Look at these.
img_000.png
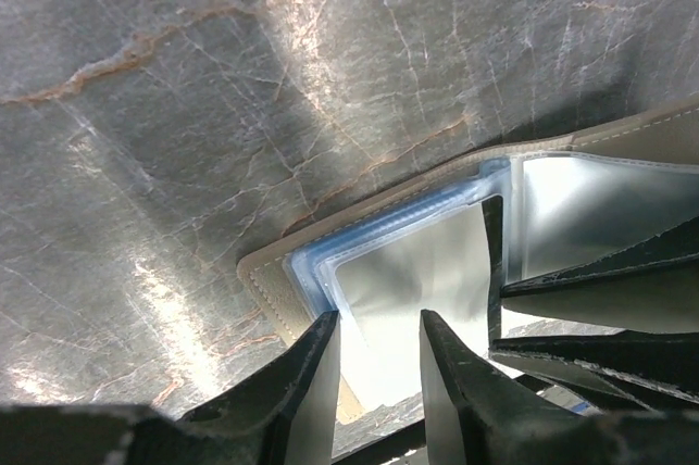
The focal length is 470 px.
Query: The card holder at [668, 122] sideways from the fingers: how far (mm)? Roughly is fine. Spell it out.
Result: right ninety-four millimetres
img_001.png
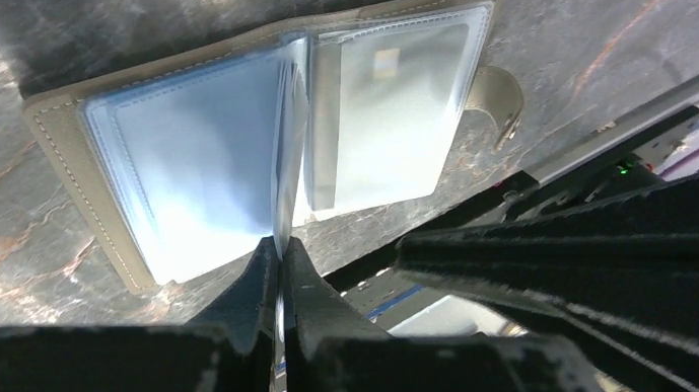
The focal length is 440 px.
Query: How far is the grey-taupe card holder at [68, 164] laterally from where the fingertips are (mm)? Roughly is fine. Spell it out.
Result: left sixty-five millimetres
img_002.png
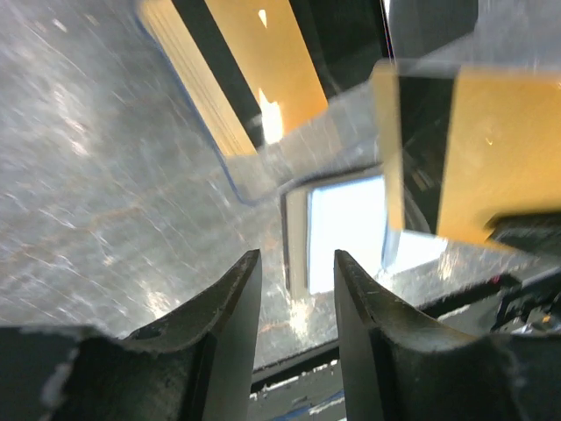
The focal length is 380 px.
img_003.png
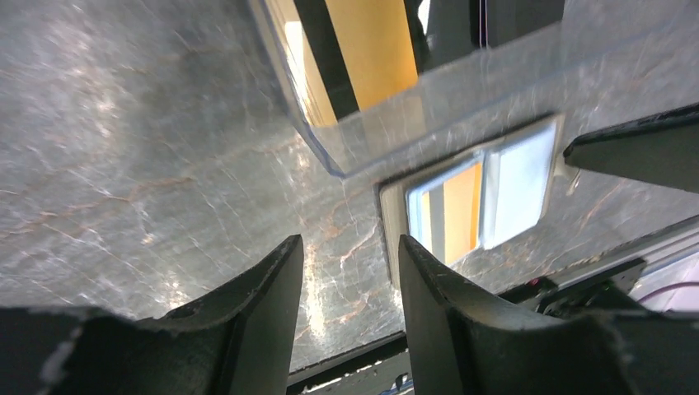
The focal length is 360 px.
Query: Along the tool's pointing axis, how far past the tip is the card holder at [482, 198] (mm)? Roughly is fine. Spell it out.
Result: ninety millimetres
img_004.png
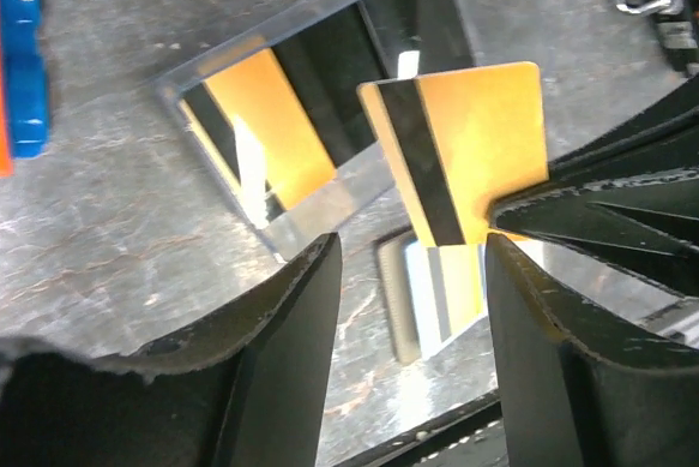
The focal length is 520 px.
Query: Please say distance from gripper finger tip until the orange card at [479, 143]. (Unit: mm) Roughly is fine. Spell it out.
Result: forty-two millimetres
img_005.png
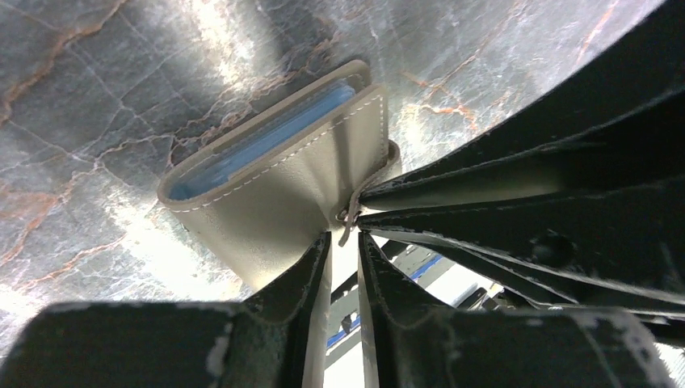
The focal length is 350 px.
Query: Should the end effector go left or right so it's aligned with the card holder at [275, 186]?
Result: left
